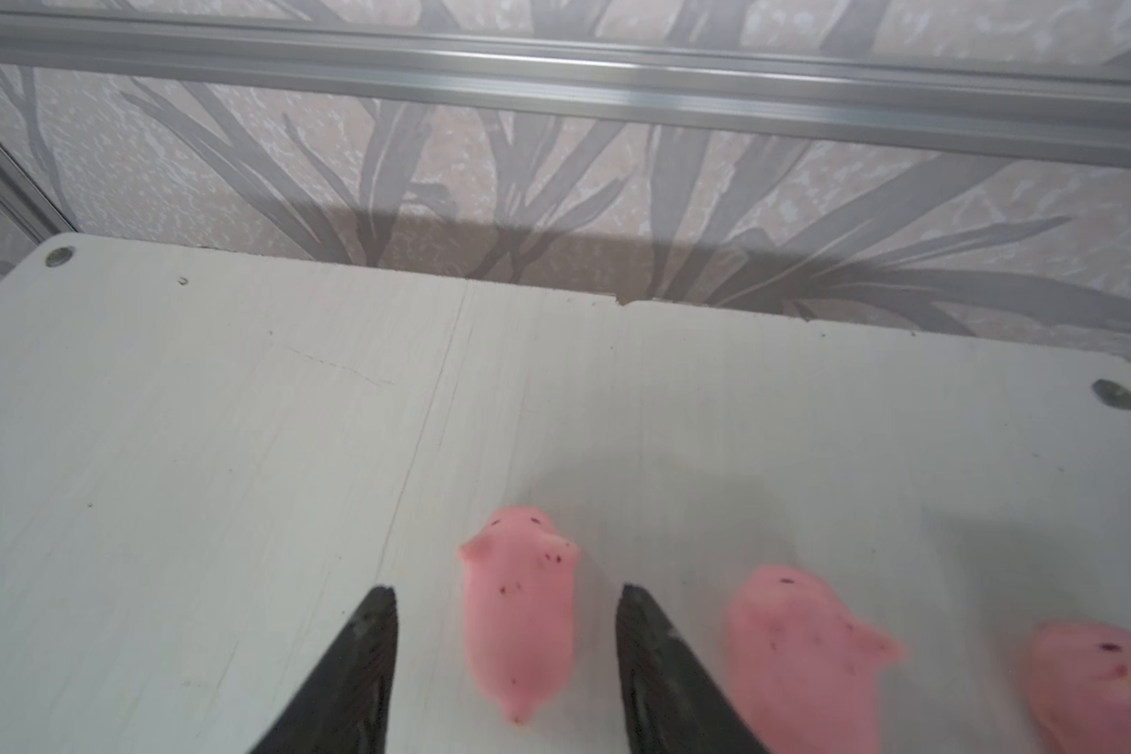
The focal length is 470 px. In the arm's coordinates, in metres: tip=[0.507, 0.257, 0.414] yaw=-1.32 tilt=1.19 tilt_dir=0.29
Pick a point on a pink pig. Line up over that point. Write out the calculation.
Pink pig: pixel (520, 557)
Spot straight below the gripper: (513, 641)
Error right in the picture ≈ 0.003 m
Error up in the picture ≈ 0.018 m
Picture right, in the arm's axes = (cos(yaw), sin(yaw)) = (cos(-1.32), sin(-1.32)) = (0.248, -0.969)
Picture up, in the arm's axes = (-sin(yaw), cos(yaw)) = (0.969, 0.248)
Move = error right × picture right + error up × picture up = 0.003 × (0.248, -0.969) + 0.018 × (0.969, 0.248) = (0.018, 0.002) m
Target = tip + move = (0.507, 0.257) + (0.018, 0.002) = (0.525, 0.259) m
Length of the move = √(0.018² + 0.002²) = 0.018 m
Lined up before moving (within 0.02 m)? 0.018 < 0.02, so yes
